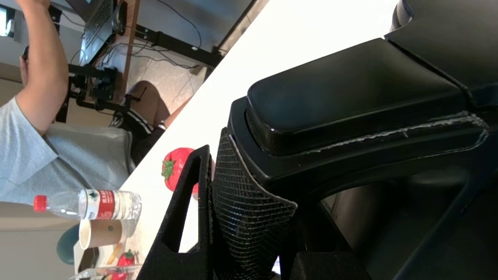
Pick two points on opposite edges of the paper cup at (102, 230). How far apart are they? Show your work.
Real span ≈ 10.4 cm
Opposite edges: (79, 235), (122, 227)
Span in the image = √((122 - 79)² + (235 - 227)²) = 44 px
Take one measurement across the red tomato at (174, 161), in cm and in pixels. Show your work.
Real span ≈ 6.1 cm
Opposite edges: (165, 182), (181, 148)
Span in the image = √((181 - 165)² + (182 - 148)²) = 38 px
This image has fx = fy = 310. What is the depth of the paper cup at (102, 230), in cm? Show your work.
Depth = focal length × real span / span in the image = 310 × 10.4 / 44 = 73.3 cm
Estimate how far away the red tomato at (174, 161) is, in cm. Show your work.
Depth = focal length × real span / span in the image = 310 × 6.1 / 38 = 49.8 cm
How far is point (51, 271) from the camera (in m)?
1.911
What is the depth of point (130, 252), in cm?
69.6
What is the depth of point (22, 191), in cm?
90.9
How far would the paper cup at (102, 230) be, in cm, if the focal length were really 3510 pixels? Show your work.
Depth = focal length × real span / span in the image = 3510 × 10.4 / 44 = 829.6 cm
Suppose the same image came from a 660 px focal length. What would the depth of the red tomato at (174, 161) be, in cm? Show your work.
Depth = focal length × real span / span in the image = 660 × 6.1 / 38 = 105.9 cm
